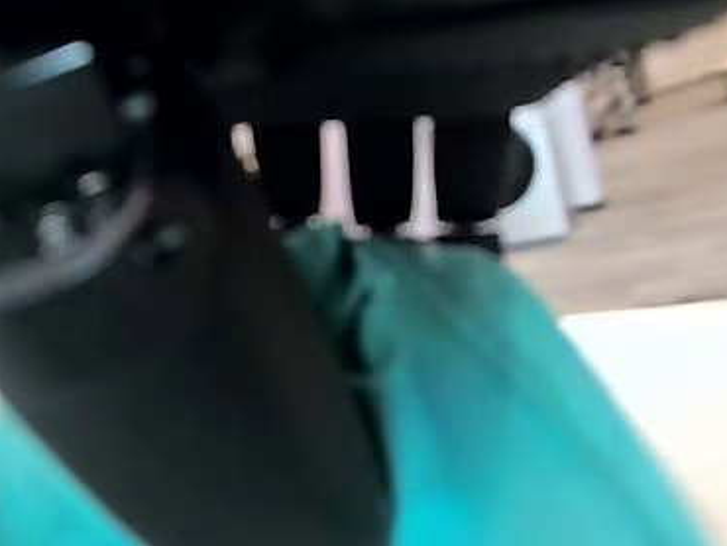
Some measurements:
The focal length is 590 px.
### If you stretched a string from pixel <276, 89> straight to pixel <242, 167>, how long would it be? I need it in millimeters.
around 13 millimeters

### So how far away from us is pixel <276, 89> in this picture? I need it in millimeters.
around 71 millimeters

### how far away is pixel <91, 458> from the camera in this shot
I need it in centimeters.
around 6.6 centimeters

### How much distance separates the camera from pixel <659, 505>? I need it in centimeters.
around 7.8 centimeters

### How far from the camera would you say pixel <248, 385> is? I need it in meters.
around 0.067 meters

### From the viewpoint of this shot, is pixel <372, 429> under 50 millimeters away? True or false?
false

